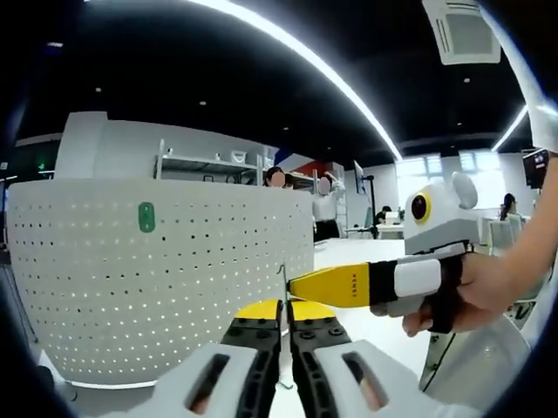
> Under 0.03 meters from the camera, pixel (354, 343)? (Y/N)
N.
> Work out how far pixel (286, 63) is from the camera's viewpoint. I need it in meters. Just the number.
1.66
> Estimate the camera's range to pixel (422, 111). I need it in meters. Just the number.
2.39
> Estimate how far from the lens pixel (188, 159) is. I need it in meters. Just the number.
2.05
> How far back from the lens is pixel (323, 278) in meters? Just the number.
0.10
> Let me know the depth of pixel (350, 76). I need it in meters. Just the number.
1.89
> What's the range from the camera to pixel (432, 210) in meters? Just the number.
0.12
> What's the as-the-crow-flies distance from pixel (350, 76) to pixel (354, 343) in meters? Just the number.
2.81
